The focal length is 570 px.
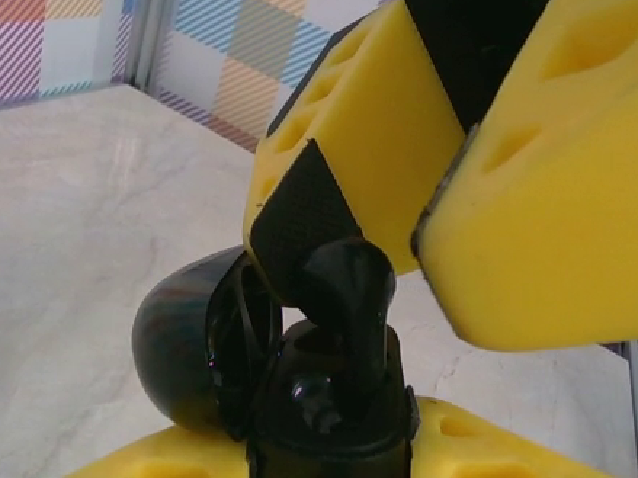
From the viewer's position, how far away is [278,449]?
0.071m

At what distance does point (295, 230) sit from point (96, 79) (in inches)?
30.26

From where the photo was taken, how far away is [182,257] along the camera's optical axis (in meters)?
0.507

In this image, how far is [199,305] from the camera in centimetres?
7.8

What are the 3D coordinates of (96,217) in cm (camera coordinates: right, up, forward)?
(-19.9, 2.0, 51.3)

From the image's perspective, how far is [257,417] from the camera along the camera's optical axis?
7.5cm

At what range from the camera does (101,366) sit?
38.5cm

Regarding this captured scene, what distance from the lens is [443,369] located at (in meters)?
0.503

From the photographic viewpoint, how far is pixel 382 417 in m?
0.074

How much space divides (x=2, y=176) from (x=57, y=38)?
243 millimetres

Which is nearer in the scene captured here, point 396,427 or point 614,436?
point 396,427

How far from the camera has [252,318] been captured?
0.278ft

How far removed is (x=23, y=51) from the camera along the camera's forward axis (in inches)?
25.09

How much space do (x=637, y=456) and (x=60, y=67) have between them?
0.750 m

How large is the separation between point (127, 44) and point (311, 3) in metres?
0.273

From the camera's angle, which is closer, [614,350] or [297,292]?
[297,292]

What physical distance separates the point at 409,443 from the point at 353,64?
6.9 cm

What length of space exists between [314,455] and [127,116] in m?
0.686

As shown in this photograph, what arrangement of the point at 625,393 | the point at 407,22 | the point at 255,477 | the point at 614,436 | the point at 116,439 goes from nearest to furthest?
the point at 255,477, the point at 407,22, the point at 116,439, the point at 614,436, the point at 625,393

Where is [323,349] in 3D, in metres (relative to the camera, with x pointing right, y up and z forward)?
(0.001, -0.016, 0.084)

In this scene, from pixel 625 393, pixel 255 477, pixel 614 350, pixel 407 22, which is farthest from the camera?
pixel 614 350

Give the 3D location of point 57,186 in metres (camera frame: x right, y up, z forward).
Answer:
(-0.243, 0.049, 0.530)

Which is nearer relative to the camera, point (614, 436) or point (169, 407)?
point (169, 407)
